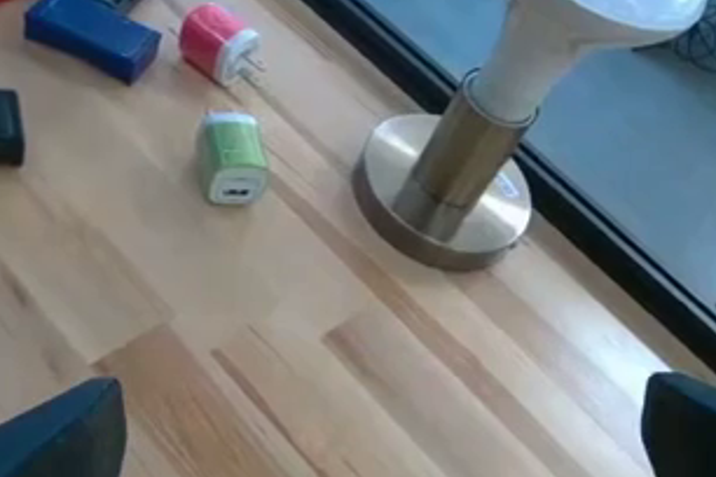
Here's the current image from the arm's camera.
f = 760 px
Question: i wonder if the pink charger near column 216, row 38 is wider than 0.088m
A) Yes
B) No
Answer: B) No

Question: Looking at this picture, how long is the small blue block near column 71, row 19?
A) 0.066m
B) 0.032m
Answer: A) 0.066m

